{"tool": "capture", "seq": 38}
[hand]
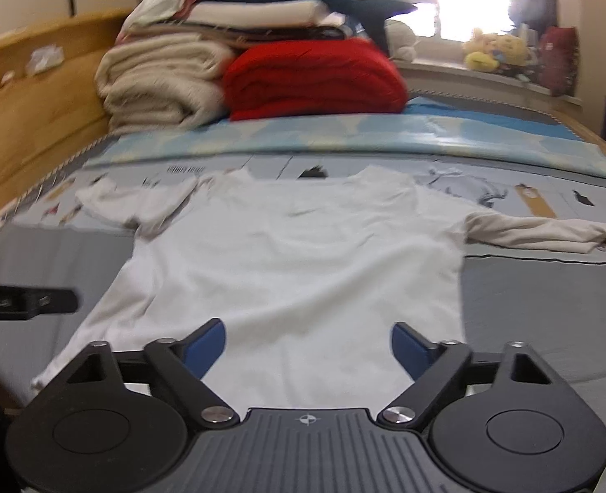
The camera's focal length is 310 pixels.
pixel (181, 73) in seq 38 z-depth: 87.7 cm.
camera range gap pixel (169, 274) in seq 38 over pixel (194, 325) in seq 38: 8.2 cm.
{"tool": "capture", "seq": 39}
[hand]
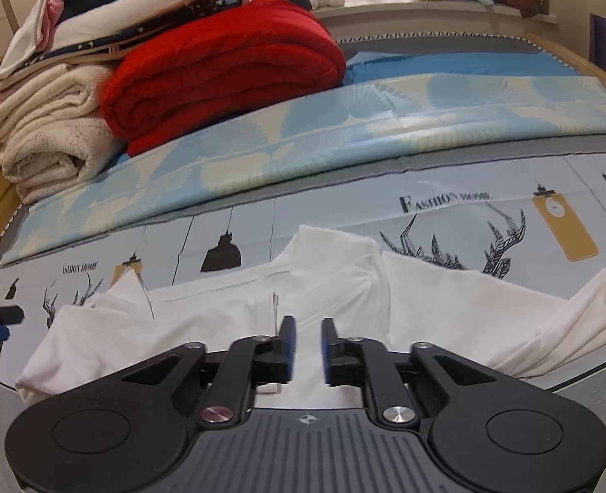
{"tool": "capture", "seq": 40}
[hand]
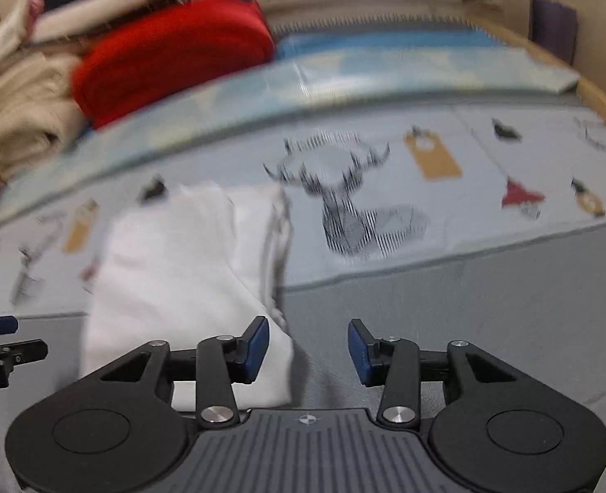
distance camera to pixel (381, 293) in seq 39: 29.5 cm.
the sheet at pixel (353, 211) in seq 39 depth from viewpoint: 37.9 cm.
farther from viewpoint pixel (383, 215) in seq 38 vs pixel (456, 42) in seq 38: Pixel (456, 42) in seq 38.
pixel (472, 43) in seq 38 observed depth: 108.1 cm.
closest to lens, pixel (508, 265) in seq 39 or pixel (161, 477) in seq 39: Pixel (161, 477) in seq 39.
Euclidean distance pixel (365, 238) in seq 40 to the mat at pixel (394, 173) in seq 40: 11.7 cm.
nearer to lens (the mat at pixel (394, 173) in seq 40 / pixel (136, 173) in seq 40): The mat at pixel (394, 173) in seq 40.
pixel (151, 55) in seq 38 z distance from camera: 86.2 cm.
